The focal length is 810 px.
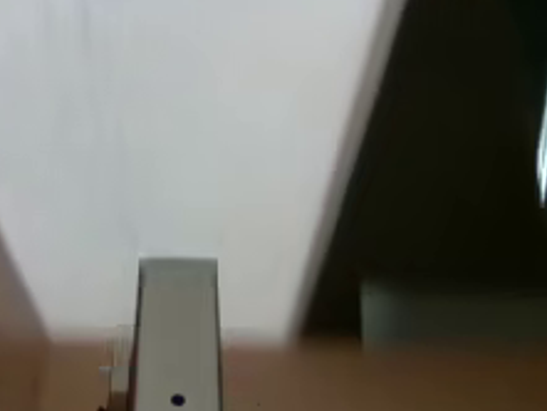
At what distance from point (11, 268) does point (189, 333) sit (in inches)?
36.35

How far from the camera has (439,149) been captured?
6.723 feet

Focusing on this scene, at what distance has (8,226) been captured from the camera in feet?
2.93

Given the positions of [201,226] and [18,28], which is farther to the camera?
[201,226]

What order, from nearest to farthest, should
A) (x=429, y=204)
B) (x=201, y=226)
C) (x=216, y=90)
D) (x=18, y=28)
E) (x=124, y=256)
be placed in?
(x=18, y=28) → (x=216, y=90) → (x=201, y=226) → (x=124, y=256) → (x=429, y=204)

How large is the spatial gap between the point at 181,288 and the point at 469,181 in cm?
199.8

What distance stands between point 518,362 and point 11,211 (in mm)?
763

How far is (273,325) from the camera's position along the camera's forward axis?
117.0cm

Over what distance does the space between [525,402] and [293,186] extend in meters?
0.58

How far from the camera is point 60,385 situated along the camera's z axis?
1.19 metres

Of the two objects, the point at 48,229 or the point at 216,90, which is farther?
the point at 48,229

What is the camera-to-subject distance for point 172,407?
0.09m

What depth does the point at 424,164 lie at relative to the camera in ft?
6.75

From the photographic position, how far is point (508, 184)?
2028 millimetres

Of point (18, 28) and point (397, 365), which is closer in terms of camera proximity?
point (18, 28)

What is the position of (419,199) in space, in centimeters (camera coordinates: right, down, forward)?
(35.7, -1.7, 206.5)

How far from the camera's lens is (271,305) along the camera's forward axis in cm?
110.1

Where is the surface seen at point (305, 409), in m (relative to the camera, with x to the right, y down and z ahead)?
(0.042, 0.291, 1.171)

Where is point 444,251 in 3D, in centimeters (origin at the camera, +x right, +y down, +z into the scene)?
(41.6, 11.2, 206.3)

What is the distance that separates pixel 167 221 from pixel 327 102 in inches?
10.84

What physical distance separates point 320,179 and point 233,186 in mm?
87

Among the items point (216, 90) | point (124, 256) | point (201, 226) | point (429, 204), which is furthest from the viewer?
point (429, 204)

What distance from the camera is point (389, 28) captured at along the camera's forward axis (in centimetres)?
60.1
